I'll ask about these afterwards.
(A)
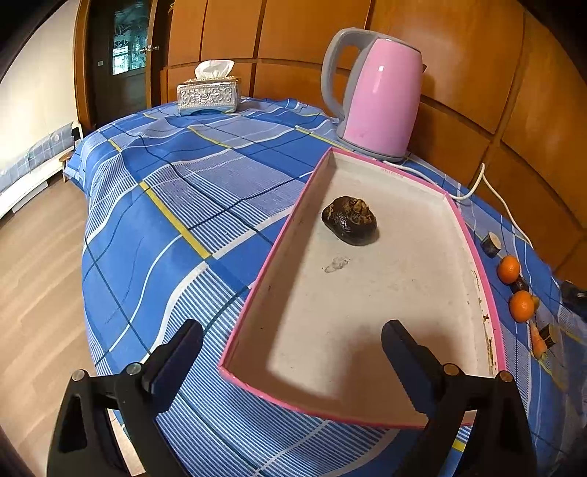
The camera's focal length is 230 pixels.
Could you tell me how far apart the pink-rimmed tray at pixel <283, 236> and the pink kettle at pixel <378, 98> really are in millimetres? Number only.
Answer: 320
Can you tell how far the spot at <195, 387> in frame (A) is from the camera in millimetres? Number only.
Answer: 120
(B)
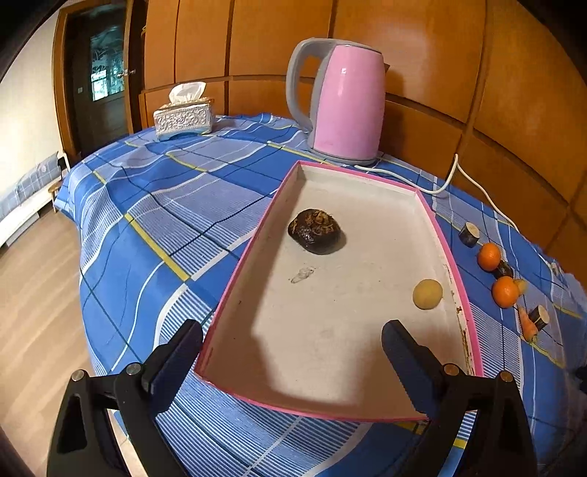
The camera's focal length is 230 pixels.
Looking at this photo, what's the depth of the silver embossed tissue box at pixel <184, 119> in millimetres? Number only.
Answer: 479
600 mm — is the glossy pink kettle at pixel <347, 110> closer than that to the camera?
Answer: yes
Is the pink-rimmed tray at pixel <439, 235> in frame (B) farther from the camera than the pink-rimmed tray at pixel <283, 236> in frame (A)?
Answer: yes
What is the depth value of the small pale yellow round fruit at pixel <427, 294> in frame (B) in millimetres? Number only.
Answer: 163
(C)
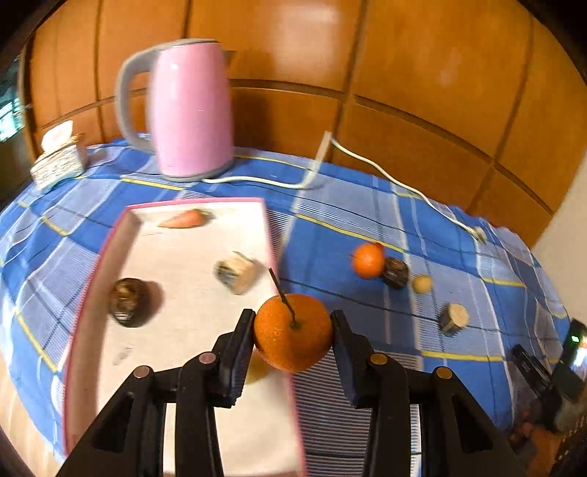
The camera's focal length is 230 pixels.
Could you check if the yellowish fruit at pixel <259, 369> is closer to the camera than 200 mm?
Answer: yes
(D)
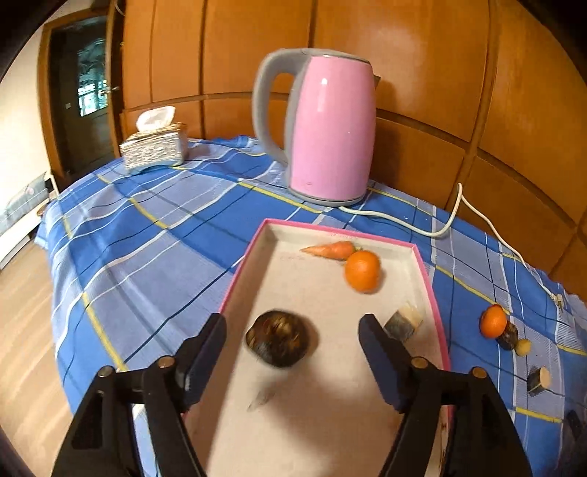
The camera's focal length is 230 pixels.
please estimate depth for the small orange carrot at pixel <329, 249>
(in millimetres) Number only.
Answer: 252
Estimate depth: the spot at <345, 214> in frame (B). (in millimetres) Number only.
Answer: 266
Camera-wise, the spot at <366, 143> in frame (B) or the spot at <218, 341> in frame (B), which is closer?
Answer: spot at <218, 341> in frame (B)
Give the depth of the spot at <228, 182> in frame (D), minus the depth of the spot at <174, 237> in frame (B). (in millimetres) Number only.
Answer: 181
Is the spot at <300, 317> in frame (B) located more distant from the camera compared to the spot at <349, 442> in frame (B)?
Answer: yes
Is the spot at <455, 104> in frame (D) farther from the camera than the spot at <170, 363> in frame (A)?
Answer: yes
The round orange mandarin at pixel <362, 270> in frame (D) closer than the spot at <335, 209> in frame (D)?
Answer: yes
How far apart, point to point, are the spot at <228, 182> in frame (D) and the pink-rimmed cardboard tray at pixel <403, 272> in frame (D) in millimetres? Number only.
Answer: 333
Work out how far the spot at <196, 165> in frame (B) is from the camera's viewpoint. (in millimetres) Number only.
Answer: 364
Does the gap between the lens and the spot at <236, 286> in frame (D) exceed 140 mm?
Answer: yes
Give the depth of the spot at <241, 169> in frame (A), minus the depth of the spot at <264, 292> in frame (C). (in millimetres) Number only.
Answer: 58
